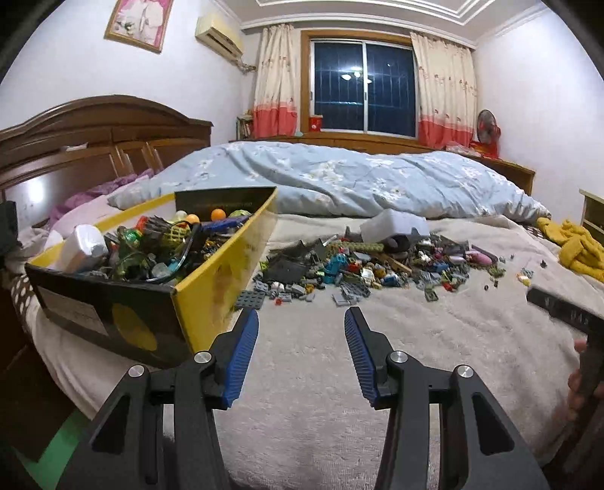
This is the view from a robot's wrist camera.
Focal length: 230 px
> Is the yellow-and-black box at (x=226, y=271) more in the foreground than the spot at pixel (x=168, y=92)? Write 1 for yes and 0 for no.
1
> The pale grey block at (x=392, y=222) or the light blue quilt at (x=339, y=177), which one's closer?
The nearer one is the pale grey block.
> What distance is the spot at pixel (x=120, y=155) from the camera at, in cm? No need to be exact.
That's 87 cm.
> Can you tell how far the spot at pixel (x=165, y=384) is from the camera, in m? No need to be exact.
0.06 m from the camera.
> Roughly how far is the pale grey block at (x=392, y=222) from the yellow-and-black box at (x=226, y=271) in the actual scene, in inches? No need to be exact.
~10 in
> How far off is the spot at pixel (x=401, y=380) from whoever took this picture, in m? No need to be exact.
I'd say 0.06 m.
